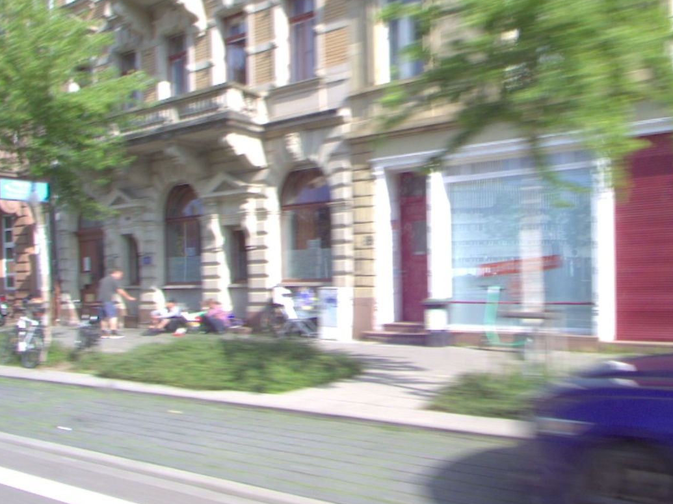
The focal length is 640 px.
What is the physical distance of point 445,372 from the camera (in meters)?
9.17

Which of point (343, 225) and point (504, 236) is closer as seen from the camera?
point (504, 236)

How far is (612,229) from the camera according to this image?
1067cm

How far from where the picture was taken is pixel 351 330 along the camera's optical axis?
14043 mm

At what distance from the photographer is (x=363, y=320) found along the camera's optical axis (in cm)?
1390

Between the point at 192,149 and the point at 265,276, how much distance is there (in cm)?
367

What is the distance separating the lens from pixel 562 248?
11.4 meters

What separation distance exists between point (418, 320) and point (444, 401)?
6915mm

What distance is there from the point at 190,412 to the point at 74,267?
15550mm

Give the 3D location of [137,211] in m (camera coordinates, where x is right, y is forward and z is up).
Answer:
(-5.52, 19.13, 1.06)

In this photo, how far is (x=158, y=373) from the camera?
9.61m

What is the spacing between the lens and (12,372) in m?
11.4

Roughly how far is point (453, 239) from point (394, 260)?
5.52 feet

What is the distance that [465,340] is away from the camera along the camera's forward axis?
1211 cm

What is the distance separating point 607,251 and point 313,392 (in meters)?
5.85

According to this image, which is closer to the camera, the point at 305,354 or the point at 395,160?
the point at 305,354

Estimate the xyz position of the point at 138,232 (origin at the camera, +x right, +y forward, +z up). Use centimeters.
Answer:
(-551, 1907, 51)

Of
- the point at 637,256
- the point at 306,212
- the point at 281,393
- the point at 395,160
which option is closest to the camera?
the point at 281,393

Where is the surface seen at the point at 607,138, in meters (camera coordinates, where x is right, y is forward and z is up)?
(2.97, 6.77, 1.21)

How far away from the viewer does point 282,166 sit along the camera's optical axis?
51.4ft

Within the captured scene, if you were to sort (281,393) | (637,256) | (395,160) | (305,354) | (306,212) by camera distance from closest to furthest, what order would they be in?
(281,393) → (305,354) → (637,256) → (395,160) → (306,212)

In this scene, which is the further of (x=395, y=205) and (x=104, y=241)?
(x=104, y=241)

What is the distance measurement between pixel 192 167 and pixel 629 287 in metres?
11.2
